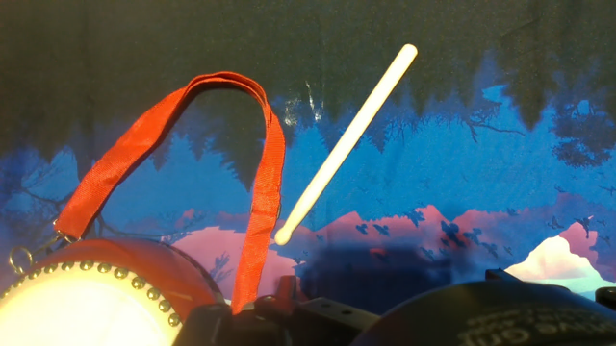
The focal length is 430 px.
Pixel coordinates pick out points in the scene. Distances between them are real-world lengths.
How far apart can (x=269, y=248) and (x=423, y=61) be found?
0.234m

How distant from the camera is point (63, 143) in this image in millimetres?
424

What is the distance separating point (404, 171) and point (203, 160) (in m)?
0.196

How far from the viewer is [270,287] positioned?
0.427m

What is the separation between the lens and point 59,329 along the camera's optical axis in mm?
309

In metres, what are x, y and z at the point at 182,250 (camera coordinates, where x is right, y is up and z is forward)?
(-0.129, -0.074, 0.427)

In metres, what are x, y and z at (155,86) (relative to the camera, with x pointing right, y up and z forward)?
(-0.153, 0.085, 0.422)

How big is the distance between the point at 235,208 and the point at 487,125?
25.8 centimetres

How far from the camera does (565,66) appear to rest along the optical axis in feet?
1.381

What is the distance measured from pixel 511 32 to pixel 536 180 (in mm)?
145

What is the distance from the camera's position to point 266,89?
1.386ft

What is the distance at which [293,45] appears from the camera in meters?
0.421

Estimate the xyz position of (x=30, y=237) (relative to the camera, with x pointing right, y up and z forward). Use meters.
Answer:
(-0.278, -0.062, 0.428)

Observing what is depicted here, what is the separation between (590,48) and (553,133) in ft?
0.291

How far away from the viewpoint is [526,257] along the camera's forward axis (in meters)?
0.425

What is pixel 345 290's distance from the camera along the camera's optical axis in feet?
1.401

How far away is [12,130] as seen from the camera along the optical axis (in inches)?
16.68

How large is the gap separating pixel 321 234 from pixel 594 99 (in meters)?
0.294
